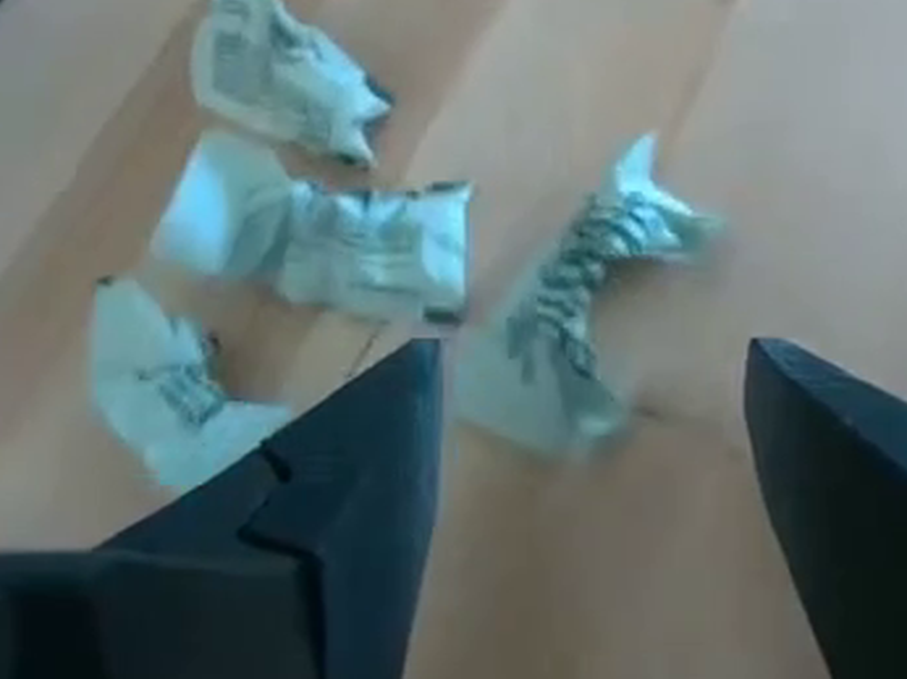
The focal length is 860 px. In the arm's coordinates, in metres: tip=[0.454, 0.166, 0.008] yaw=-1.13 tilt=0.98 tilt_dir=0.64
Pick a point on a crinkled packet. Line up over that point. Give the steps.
Crinkled packet: pixel (279, 82)
Going straight down, the gripper lands at: (635, 424)
Gap right in the picture: about -0.061 m
Gap up in the picture: about 0.068 m
Picture right, in the arm's axes = (cos(yaw), sin(yaw)) = (cos(-1.13), sin(-1.13)) = (0.427, -0.904)
Picture up, in the arm's axes = (-sin(yaw), cos(yaw)) = (0.904, 0.427)
Move = gap right * picture right + gap up * picture up = -0.061 * (0.427, -0.904) + 0.068 * (0.904, 0.427) = (0.035, 0.084) m
New position = tip + move = (0.454, 0.166) + (0.035, 0.084) = (0.489, 0.250) m
Length of the move = sqrt(0.035^2 + 0.084^2) = 0.091 m
Already lined up (within 0.02 m)? 0.091 >= 0.02, so no
